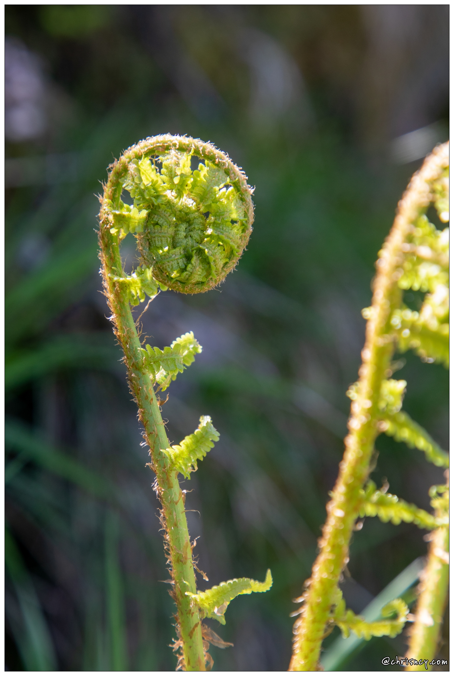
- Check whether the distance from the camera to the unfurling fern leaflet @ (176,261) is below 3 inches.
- no
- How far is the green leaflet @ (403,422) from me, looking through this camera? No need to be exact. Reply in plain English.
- The scene depth at the green leaflet @ (403,422) is 7 inches.
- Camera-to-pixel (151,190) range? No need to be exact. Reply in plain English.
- The z-distance from the camera to pixel (151,190) is 6 inches.
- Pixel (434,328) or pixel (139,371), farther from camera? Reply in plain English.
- Ranking pixel (434,328) and pixel (139,371) by depth, the farther comes out as pixel (434,328).
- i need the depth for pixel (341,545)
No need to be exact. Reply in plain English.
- From the lens, pixel (341,545) is about 6 inches away.
